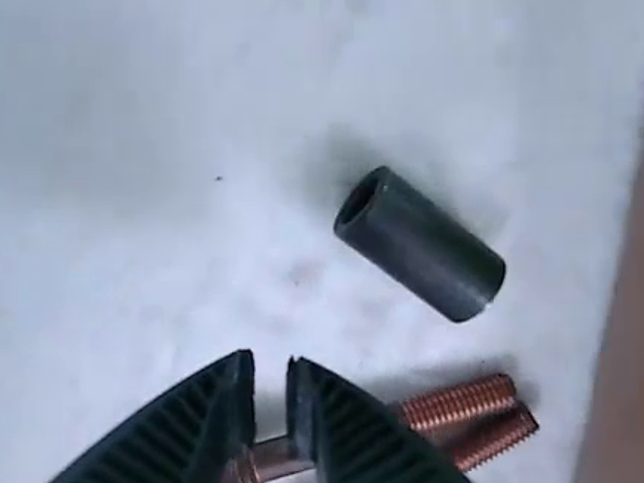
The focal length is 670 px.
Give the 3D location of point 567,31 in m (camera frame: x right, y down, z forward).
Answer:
(0.050, -0.043, 0.143)

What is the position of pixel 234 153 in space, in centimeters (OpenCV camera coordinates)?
(-1.9, -1.9, 14.6)

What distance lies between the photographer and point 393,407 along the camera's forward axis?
0.557ft

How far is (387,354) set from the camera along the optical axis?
0.165 metres

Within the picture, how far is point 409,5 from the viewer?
13.9cm

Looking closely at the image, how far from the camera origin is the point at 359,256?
0.155 meters

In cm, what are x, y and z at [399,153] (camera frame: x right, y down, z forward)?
(1.7, -1.9, 14.9)

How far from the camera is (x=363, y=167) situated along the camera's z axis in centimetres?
14.9

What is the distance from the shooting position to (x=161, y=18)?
0.135 m

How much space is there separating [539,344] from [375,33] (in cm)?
8.4

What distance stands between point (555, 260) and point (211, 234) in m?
0.080

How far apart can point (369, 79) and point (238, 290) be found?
5.6 cm

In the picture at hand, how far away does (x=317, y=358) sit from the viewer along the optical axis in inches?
6.47

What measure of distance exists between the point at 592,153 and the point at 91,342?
0.402 feet

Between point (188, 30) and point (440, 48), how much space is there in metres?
0.052

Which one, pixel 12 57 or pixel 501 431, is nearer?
pixel 12 57

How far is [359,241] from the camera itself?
14.0 centimetres

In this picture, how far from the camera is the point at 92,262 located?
0.497 ft

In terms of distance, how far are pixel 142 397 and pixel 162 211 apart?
1.97 inches
